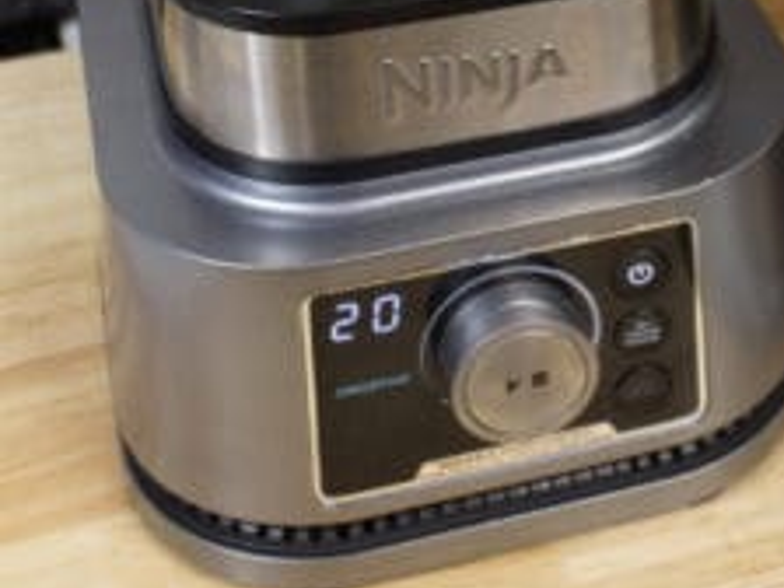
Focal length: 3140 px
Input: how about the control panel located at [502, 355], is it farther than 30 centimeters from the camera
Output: Yes
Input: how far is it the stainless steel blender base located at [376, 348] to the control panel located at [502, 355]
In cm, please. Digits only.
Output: 3.3
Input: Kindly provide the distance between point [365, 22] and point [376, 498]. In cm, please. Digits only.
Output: 12.9
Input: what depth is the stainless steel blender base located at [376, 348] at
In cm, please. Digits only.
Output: 80.7
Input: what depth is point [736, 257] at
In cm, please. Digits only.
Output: 83.6
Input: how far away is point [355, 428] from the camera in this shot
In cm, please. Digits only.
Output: 81.4
